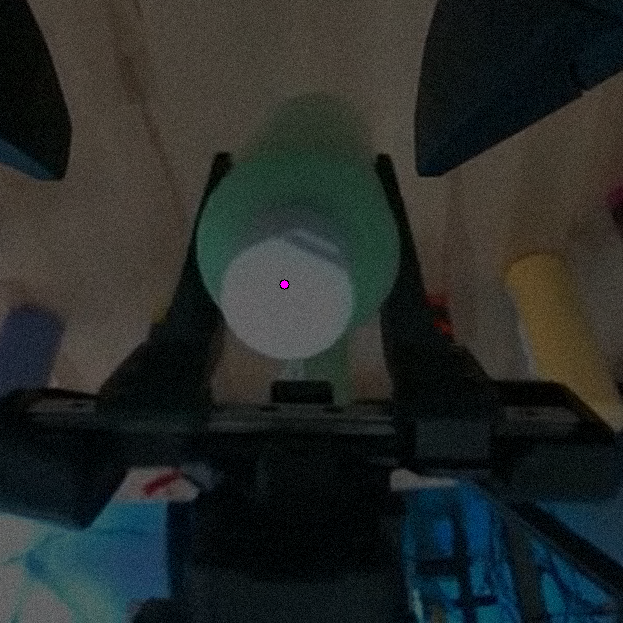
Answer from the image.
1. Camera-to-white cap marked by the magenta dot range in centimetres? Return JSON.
{"result_cm": 13.3}
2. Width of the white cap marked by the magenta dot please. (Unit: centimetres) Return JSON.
{"result_cm": 2.6}
